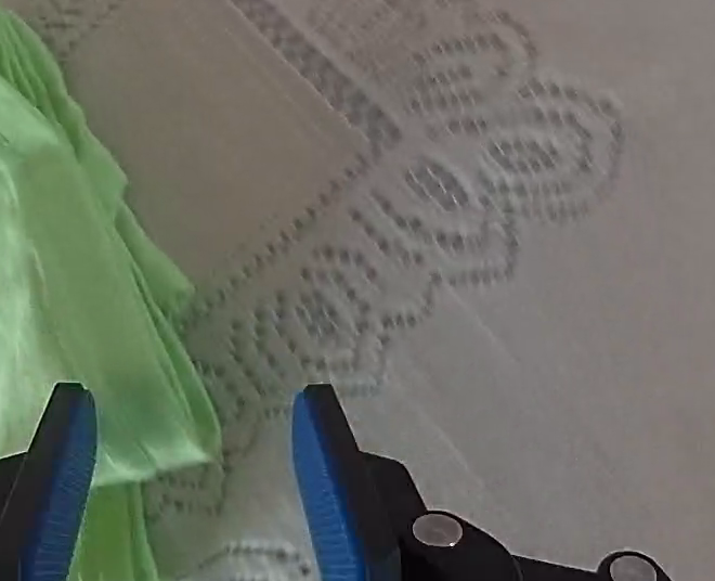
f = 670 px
(1) depth from camera for the surface at (x=148, y=493)
Round it.
Solution: 0.16 metres
(2) How far back from the lens is the surface at (x=367, y=118)? Round it.
Solution: 0.15 metres
(3) Not the pixel distance, the real one: how far is the surface at (x=287, y=402) from the surface at (x=367, y=118)? Round it.
Solution: 0.07 metres
(4) how far away is the surface at (x=577, y=117) from the surface at (x=378, y=435)
Round it.
Solution: 0.08 metres
(5) Give me the depth of the surface at (x=287, y=402). Round it.
Solution: 0.15 metres
(6) In this picture, how far from the camera is the surface at (x=577, y=117)? Round it.
Solution: 0.14 metres
(7) what is distance of the surface at (x=510, y=33) to the camera
Round it.
Solution: 0.14 metres
